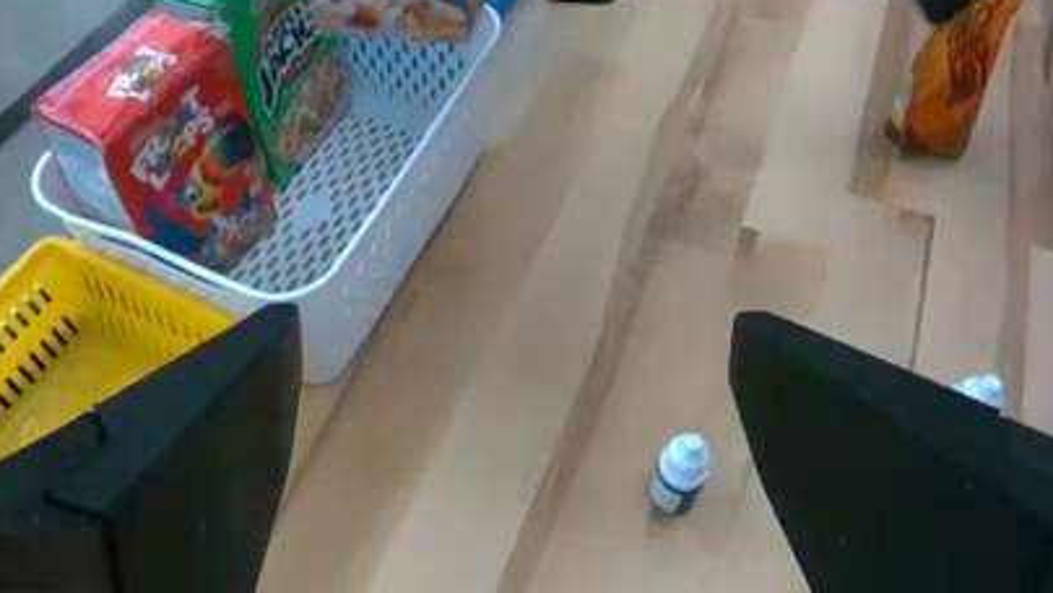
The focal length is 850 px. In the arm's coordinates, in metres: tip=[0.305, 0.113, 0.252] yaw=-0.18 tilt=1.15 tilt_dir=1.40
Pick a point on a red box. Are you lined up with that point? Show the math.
Red box: at (141, 118)
Spot straight below the gripper: below the image
Gap right in the image ~ -0.129 m
Gap up in the image ~ 0.186 m
Image right, in the arm's axes = (cos(yaw), sin(yaw)) = (cos(-0.18), sin(-0.18)) = (0.984, -0.179)
Image up, in the arm's axes = (-sin(yaw), cos(yaw)) = (0.179, 0.984)
Move = gap right * image right + gap up * image up = -0.129 * (0.984, -0.179) + 0.186 * (0.179, 0.984) = (-0.094, 0.206) m
New position = tip + move = (0.305, 0.113) + (-0.094, 0.206) = (0.211, 0.319) m
Distance to move = sqrt((-0.094)**2 + 0.206**2) = 0.226 m
Lined up (within 0.02 m)? 0.226 >= 0.02, so no
